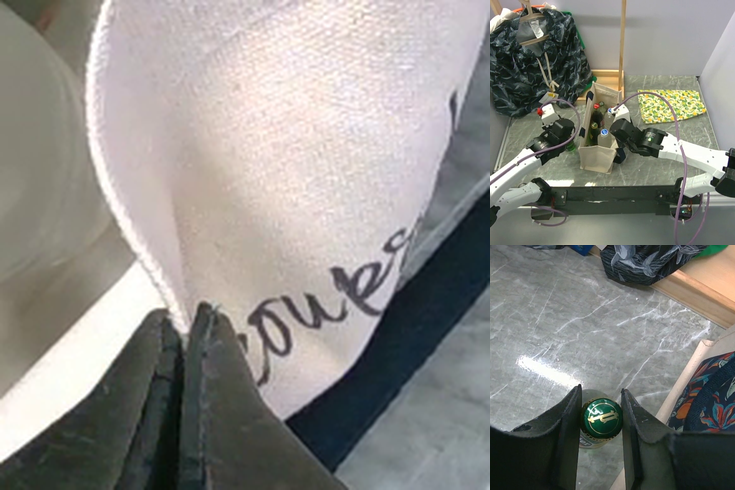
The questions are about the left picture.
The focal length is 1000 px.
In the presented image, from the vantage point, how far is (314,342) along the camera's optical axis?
0.517 feet

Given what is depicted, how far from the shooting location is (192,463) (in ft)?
0.292

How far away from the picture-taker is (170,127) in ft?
0.447

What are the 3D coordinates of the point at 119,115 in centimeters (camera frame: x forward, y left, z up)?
(12.9, 1.6, 1.7)

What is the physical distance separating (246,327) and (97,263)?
0.181 metres

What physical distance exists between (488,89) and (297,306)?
211 millimetres

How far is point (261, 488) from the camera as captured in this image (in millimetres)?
82

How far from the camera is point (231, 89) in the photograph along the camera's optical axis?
0.136 metres

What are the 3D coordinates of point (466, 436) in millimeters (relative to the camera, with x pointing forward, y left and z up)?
(344, -75, -65)

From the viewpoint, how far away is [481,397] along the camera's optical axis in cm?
34.4

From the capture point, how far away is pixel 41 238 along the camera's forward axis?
197 mm

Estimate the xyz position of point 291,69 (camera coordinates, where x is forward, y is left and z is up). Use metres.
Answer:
(0.136, -0.006, 0.024)

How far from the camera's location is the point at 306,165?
0.470 ft

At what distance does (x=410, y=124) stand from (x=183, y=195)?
34 mm

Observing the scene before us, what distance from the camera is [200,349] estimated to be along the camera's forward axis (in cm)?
12.4
